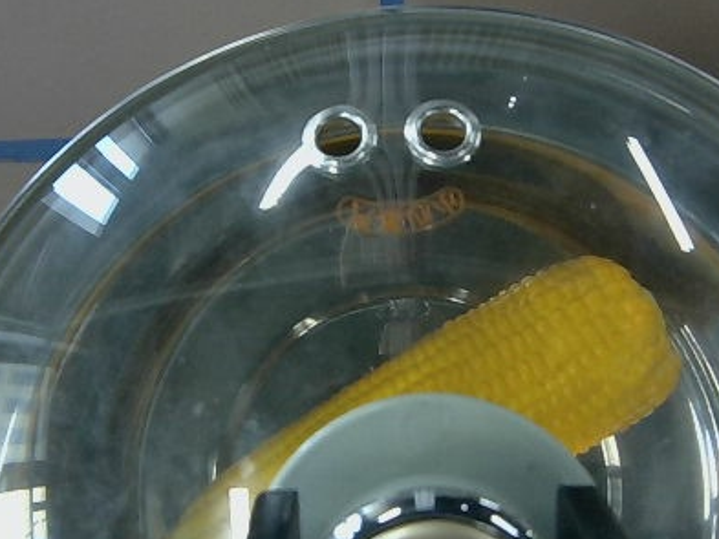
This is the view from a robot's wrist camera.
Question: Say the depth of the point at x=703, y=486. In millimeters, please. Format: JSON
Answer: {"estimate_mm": 259}

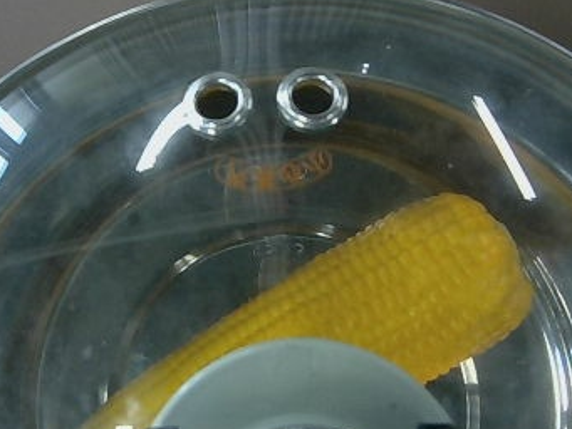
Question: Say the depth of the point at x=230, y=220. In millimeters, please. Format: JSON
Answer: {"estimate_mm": 274}

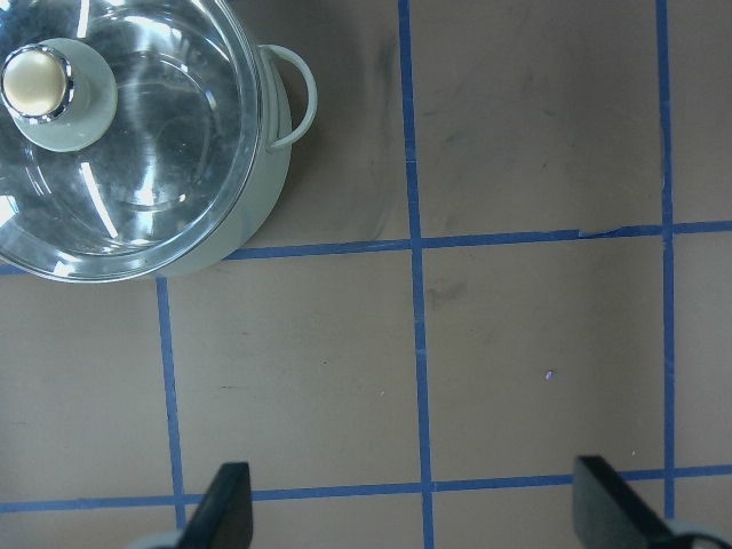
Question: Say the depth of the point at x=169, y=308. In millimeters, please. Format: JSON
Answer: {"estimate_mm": 506}

